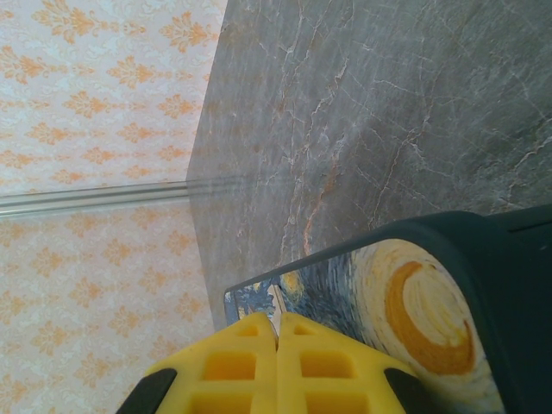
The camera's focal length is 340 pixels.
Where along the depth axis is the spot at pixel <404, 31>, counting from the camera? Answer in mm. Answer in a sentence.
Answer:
Along the camera's viewing axis, the spot at pixel <404, 31> is 150 mm out.
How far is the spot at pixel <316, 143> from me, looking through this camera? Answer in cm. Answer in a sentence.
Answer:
Measured from the camera, the spot at pixel <316, 143> is 22.9 cm away.
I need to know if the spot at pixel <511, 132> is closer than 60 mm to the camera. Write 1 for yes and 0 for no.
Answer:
0
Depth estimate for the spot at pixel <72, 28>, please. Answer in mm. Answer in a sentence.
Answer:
The spot at pixel <72, 28> lies at roughly 363 mm from the camera.
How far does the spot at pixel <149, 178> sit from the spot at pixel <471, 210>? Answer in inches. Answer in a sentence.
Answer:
Measured in 3D, the distance from the spot at pixel <471, 210> to the spot at pixel <149, 178> is 27.2 in.
